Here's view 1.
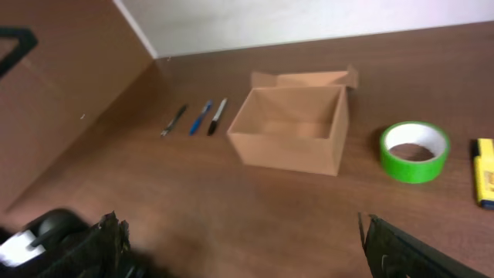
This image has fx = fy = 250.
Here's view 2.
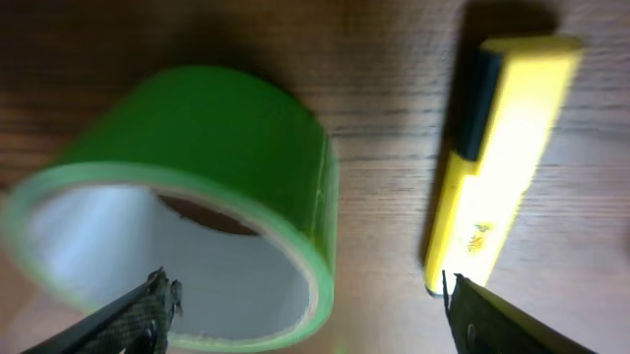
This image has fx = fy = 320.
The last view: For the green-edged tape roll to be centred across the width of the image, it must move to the right.
